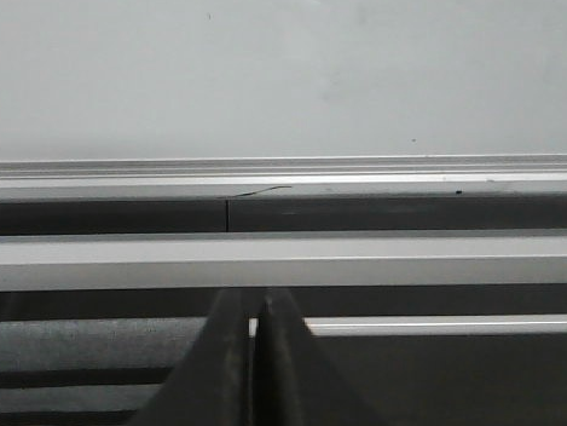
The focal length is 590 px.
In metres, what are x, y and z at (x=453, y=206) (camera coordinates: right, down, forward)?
(0.077, -0.003, 0.277)

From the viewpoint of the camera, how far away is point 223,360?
0.283ft

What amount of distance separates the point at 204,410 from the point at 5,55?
0.189 m

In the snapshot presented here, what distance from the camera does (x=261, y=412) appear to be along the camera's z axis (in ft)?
0.320

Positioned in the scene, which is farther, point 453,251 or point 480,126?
point 453,251

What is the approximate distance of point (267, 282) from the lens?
29.1cm

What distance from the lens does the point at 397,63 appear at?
8.94 inches

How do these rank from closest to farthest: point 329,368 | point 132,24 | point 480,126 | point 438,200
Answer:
point 329,368 < point 132,24 < point 480,126 < point 438,200

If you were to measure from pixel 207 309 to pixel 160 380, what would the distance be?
0.189ft

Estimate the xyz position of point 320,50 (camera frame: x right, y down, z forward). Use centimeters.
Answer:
(1.4, -6.1, 22.2)

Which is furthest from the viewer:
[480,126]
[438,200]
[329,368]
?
[438,200]

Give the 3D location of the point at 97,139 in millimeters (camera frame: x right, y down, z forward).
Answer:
(-77, -30, 242)

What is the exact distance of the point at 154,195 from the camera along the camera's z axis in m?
0.259

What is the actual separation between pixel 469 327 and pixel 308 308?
0.087m

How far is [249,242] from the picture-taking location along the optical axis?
0.951 feet

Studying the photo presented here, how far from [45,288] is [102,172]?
74 millimetres

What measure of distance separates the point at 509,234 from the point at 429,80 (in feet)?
0.335

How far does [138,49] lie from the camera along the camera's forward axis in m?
0.217

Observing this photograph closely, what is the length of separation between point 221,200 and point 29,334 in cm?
13.6

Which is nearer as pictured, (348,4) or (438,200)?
(348,4)

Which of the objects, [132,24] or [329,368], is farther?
[132,24]

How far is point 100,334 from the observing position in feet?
1.048

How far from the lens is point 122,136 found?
0.241 metres
